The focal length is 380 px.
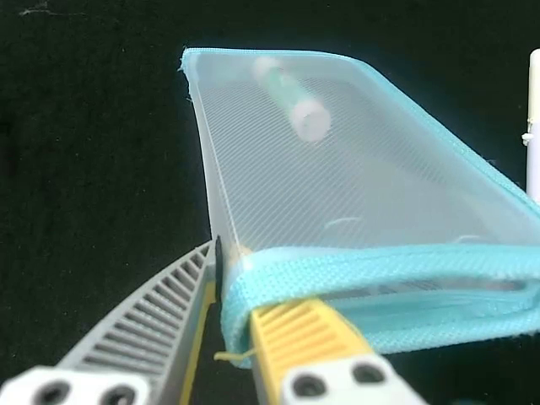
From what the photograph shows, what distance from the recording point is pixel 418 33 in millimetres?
301

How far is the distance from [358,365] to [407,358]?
191 millimetres

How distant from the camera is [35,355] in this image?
0.735ft

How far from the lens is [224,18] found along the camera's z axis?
285 mm

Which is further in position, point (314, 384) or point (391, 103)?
point (391, 103)

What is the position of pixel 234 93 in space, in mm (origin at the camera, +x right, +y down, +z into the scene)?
(-17, -70, 256)

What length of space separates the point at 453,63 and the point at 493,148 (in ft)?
0.238

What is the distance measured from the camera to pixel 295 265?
11.0 centimetres

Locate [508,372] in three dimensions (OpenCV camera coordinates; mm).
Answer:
(164, 116, 253)

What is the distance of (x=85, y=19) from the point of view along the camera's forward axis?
0.898 ft

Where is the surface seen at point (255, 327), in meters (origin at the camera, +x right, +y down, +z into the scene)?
(-0.001, 0.033, 0.097)

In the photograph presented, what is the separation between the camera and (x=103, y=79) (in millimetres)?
266

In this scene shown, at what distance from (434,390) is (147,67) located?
287 millimetres

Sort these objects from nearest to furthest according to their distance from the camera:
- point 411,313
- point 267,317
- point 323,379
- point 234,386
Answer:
point 323,379
point 267,317
point 411,313
point 234,386

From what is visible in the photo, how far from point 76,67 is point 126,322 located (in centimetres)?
23.2

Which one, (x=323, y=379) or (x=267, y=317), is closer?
(x=323, y=379)

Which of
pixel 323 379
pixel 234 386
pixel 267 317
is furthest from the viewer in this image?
pixel 234 386

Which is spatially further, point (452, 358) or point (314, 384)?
point (452, 358)

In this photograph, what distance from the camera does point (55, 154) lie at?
0.251m

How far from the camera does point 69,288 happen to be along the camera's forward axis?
234 mm

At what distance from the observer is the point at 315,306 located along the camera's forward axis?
100mm

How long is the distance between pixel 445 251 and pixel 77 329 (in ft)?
0.684

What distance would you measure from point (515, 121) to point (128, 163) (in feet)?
0.945
